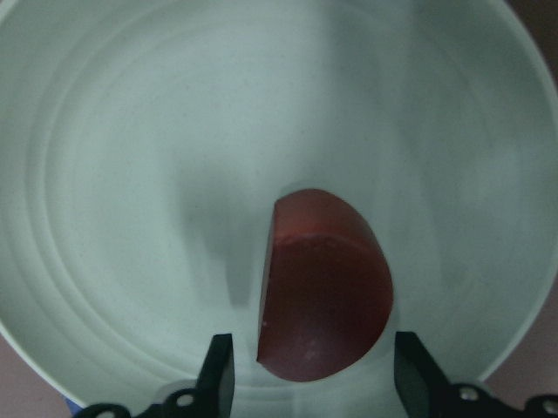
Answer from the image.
Operator: Depth reading at the spot at pixel (513, 146)?
Robot: 0.13 m
Operator: Depth reading at the spot at pixel (377, 192)?
Robot: 0.15 m
Operator: Depth reading at the spot at pixel (336, 250)?
Robot: 0.12 m
Operator: Depth reading at the spot at pixel (71, 14)?
Robot: 0.11 m
Operator: Depth reading at the spot at pixel (445, 215)?
Robot: 0.15 m
